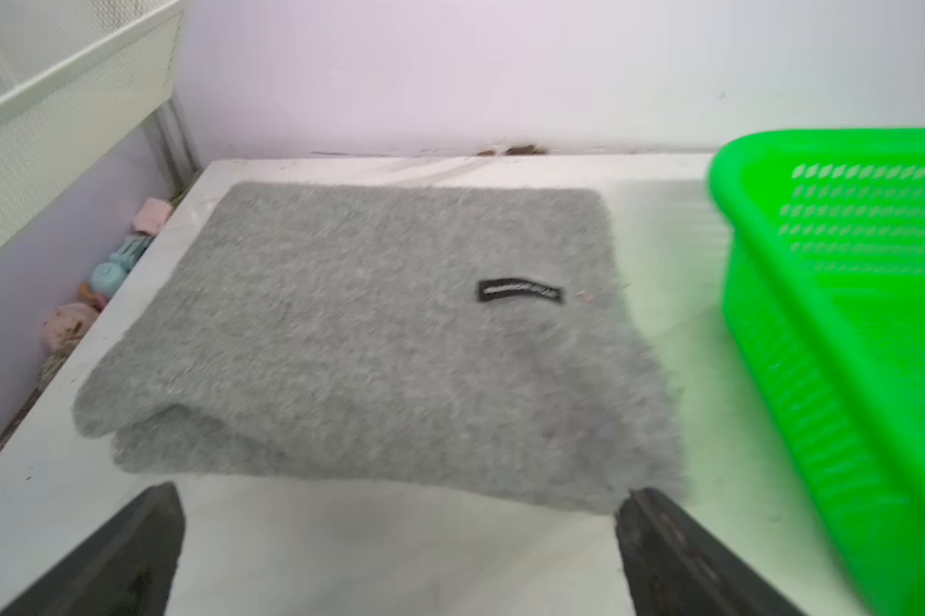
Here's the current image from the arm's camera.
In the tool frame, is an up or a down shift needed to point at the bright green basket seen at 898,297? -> down
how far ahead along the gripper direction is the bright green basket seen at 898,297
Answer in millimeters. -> 189 millimeters
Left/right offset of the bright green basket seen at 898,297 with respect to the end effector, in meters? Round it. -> 0.31 meters to the right
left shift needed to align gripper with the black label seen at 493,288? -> no
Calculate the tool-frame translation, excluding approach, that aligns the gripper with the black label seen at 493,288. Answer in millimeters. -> 52 millimeters to the right, then 64 millimeters down
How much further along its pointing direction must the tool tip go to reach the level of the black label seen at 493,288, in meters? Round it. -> 0.19 meters
